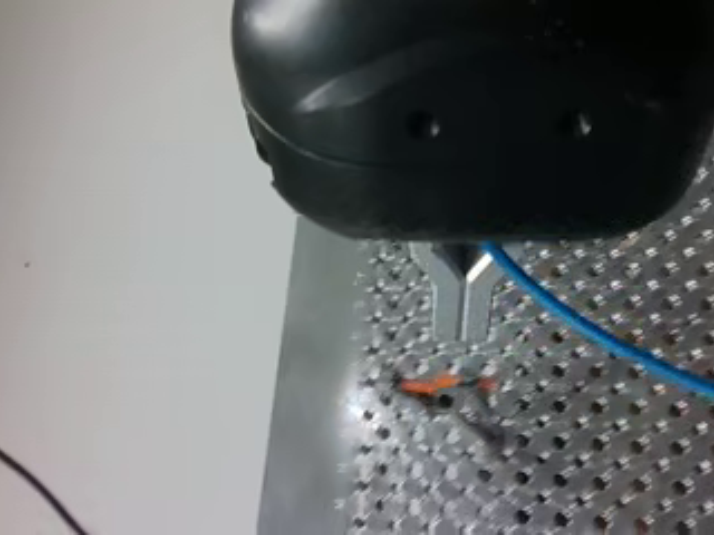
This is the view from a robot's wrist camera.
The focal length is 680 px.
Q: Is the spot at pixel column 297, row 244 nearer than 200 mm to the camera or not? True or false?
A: false
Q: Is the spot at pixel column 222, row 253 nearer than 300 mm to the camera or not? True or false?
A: false
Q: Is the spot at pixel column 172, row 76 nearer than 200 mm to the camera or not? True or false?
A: false
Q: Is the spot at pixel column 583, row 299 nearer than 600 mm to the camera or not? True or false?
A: true
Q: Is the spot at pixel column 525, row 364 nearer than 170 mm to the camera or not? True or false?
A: false
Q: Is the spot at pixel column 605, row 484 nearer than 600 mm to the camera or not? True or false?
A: true
